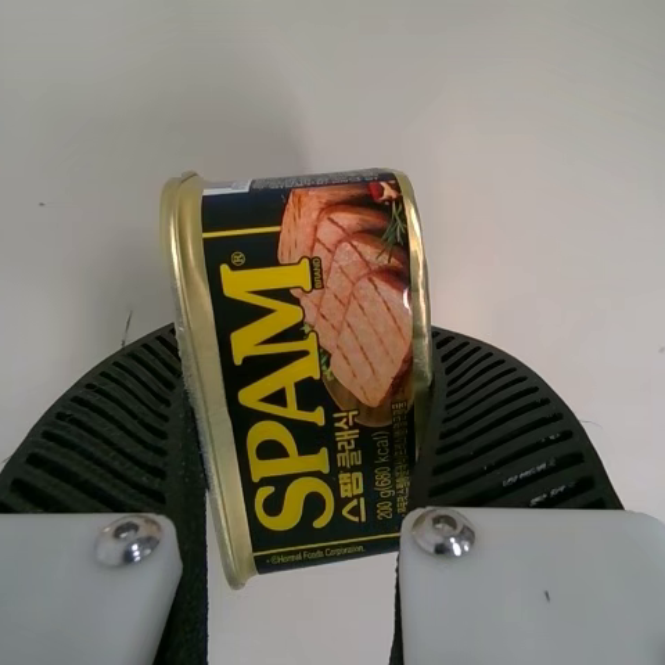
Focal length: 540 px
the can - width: 4.8 cm.
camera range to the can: 10.2 cm.
